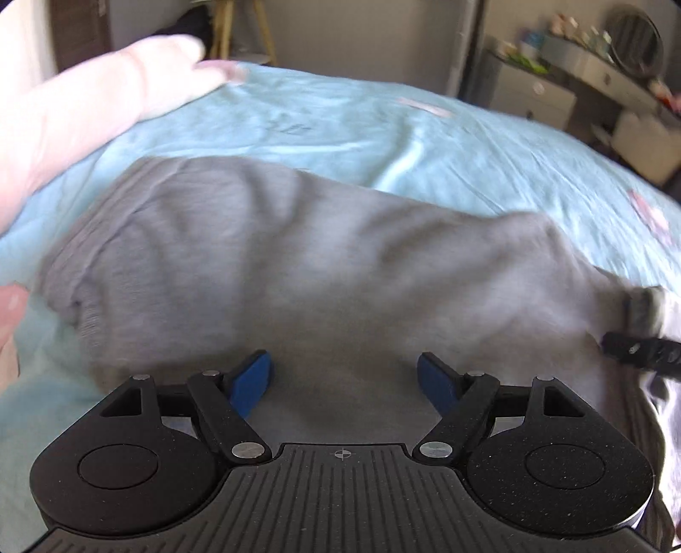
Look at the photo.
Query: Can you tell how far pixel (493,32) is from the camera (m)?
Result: 1.082 m.
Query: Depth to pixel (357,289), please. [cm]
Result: Estimated at 19.1 cm.
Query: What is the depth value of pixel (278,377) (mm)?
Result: The depth is 154 mm.
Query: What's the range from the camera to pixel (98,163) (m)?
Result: About 0.287 m.
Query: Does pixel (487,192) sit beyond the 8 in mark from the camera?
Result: yep
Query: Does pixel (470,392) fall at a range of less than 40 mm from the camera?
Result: nope
